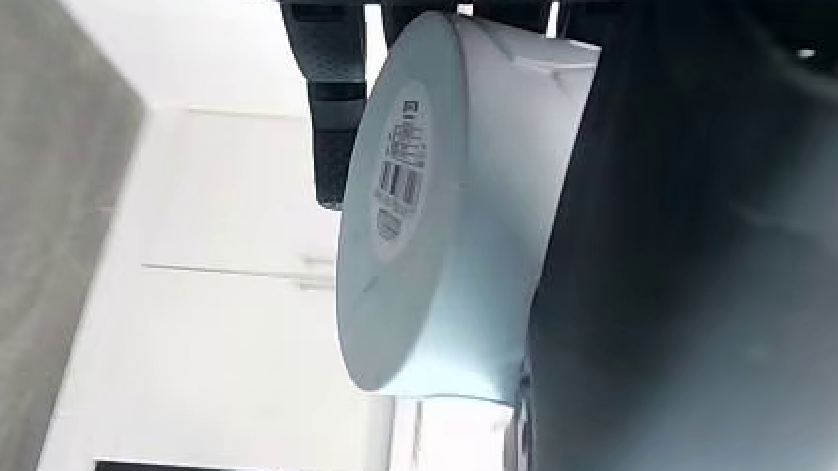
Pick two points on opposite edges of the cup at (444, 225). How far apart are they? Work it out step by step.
True size ≈ 5.5 cm
Opposite edges: (403, 395), (494, 25)
Size in pixels = √((494 - 403)² + (395 - 25)²) = 381 px
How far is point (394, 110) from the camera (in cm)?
9.8
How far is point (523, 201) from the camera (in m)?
0.074
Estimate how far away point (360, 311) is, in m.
0.098
